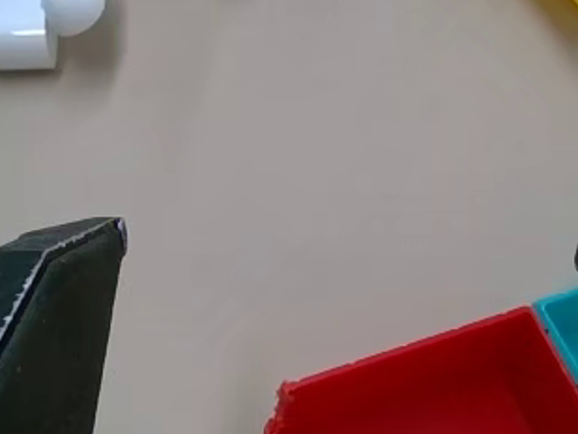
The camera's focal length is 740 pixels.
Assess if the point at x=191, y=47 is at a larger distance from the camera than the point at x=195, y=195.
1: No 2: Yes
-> 2
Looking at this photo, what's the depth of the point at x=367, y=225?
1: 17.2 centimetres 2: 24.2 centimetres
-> 2
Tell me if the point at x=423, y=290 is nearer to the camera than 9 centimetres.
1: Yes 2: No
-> 2
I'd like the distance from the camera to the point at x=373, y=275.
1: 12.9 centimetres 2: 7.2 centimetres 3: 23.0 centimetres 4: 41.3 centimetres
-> 3
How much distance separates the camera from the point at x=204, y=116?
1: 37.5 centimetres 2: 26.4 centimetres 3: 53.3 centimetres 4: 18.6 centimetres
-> 2
